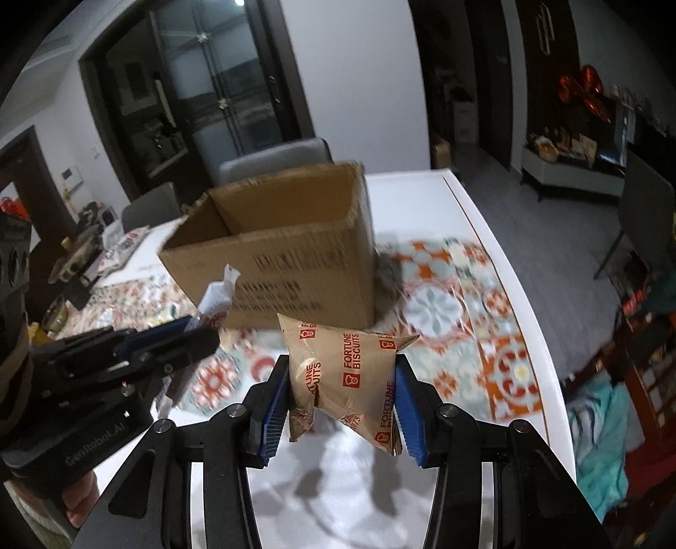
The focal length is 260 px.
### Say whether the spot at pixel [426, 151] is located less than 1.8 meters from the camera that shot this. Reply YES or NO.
YES

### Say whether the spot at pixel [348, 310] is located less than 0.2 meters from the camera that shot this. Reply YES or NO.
NO

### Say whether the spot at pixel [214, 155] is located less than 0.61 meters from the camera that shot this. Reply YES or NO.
NO

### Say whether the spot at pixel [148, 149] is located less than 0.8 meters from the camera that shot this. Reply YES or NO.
NO

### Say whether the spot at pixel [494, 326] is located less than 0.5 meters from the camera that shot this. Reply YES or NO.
YES

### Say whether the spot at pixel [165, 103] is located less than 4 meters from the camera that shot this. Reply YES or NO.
YES

